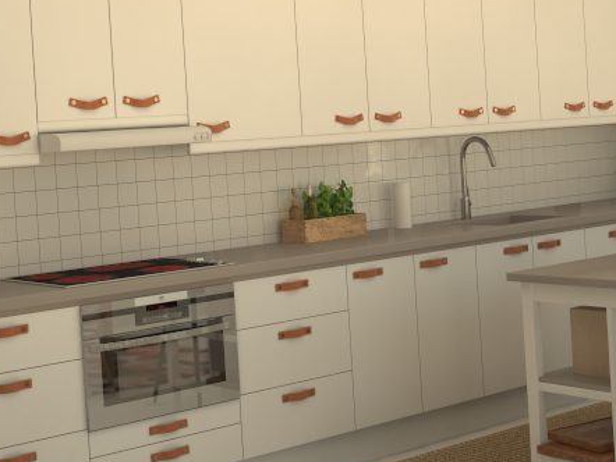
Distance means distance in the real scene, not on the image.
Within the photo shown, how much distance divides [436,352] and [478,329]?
290 mm

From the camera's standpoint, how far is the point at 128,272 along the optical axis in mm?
4698

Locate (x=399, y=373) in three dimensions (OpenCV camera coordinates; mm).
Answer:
(388, 612, 5425)

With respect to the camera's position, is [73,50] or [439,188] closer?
[73,50]

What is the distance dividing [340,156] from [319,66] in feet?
2.17

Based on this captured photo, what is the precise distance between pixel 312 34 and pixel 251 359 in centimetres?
146

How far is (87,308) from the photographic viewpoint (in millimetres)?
4367

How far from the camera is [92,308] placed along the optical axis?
438 centimetres

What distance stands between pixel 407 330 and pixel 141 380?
1.39 m

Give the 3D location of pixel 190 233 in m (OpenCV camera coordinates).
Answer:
(-0.51, 0.01, 5.36)

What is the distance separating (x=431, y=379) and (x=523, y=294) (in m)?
1.03

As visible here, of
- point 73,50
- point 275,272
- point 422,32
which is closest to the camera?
point 73,50

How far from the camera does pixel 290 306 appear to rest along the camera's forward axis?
5010 mm

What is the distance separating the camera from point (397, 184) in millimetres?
6031

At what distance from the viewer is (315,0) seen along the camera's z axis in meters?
5.36

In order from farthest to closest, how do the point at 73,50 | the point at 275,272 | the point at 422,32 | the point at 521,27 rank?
the point at 521,27
the point at 422,32
the point at 275,272
the point at 73,50

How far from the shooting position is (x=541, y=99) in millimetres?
6379

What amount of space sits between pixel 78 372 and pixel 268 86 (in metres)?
1.53

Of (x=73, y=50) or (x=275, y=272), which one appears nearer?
(x=73, y=50)

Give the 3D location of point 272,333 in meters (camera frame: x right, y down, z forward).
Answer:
(-0.14, 0.40, 4.95)

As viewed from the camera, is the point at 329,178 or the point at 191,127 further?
the point at 329,178

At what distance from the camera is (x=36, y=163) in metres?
4.49

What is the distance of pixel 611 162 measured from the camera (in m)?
7.33
